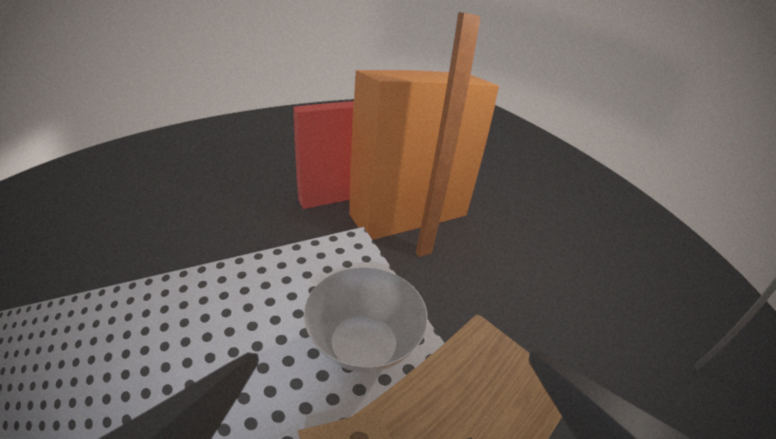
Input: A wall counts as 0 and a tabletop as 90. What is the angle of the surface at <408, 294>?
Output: 15 deg
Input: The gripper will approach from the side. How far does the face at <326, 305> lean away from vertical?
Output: 24 deg
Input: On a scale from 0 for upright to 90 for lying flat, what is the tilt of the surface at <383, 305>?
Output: 28 deg
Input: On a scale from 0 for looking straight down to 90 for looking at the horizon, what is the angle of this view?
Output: 53 deg
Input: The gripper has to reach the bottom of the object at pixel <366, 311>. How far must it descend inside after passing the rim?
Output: 74 mm
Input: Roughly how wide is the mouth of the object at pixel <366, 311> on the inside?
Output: 153 mm
